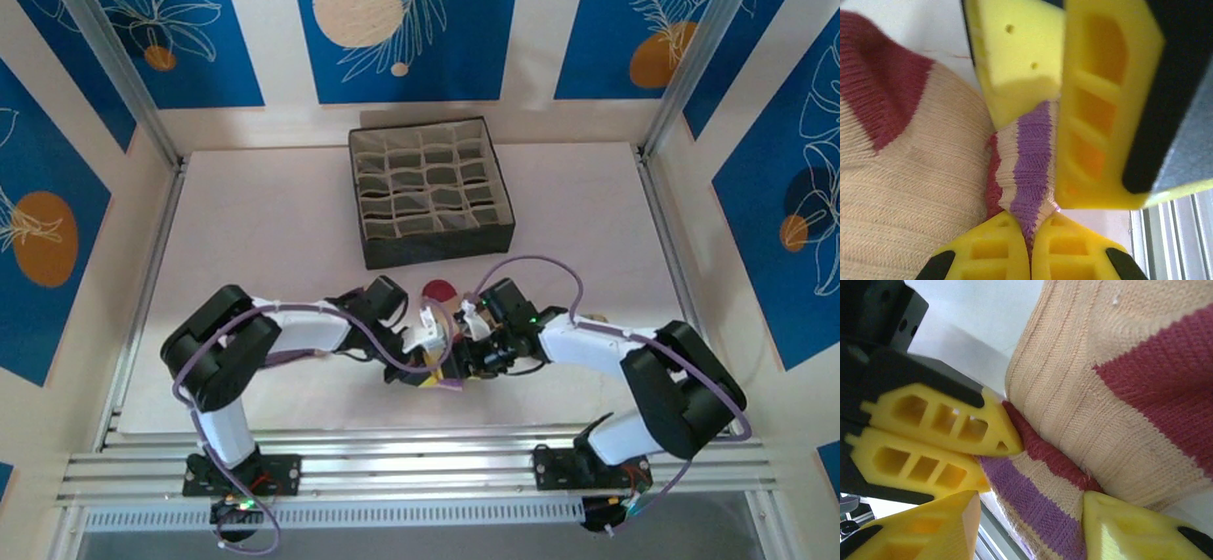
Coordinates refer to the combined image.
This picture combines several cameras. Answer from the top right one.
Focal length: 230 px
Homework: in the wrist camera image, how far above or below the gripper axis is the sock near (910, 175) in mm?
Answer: You need 22 millimetres up.
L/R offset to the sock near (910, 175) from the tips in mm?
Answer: Should be 45 millimetres to the left.
